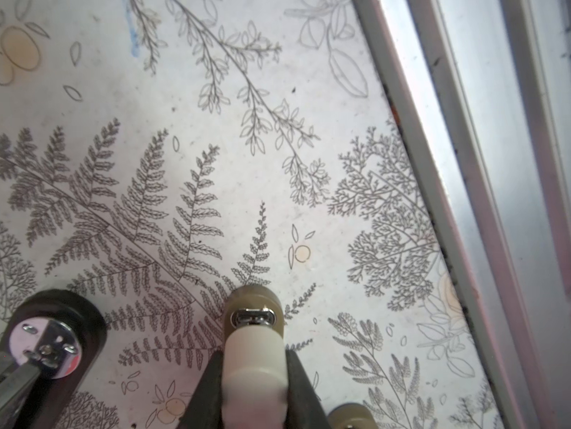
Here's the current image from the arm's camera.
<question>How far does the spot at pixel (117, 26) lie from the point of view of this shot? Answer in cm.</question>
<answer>7.9 centimeters</answer>
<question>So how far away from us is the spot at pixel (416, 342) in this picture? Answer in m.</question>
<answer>0.131 meters</answer>
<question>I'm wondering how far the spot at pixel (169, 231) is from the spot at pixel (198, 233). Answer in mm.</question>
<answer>12 millimeters</answer>
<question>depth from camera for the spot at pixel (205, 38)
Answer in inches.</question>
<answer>3.4 inches</answer>
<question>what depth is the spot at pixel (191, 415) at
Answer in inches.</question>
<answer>2.3 inches</answer>
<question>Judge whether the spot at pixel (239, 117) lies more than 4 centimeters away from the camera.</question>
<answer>yep</answer>
